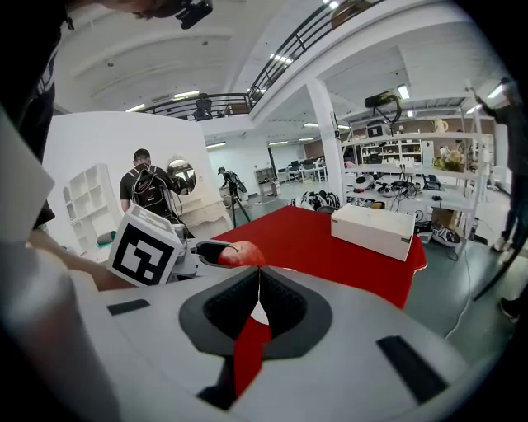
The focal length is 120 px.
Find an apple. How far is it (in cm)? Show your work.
Location: (239, 254)
Endpoints: (220, 255), (262, 252)
Apparent size = sqrt((262 - 220)**2 + (255 - 252)**2) = 42 px
Real size ~ 7.0 cm
Depth = focal length * real size / apparent size = 120 * 7.0 / 42 = 20.0 cm
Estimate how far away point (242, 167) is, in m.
4.774
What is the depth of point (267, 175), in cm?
517.3
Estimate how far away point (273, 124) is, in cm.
399.5
